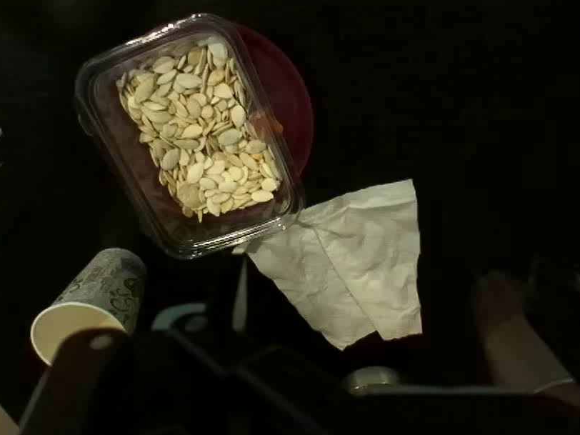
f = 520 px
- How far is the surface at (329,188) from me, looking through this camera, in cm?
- Looks like 51.0 cm.
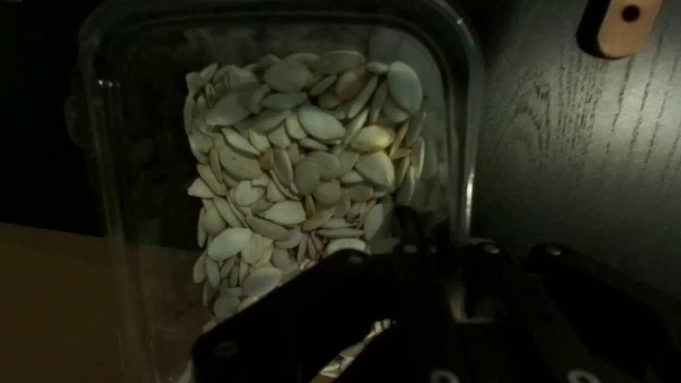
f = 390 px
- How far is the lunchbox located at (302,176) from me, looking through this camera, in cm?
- Looks like 18.7 cm.
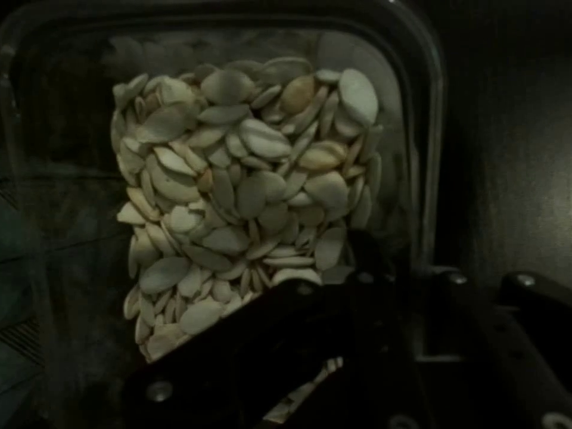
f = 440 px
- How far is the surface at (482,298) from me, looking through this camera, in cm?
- Looks like 11.5 cm.
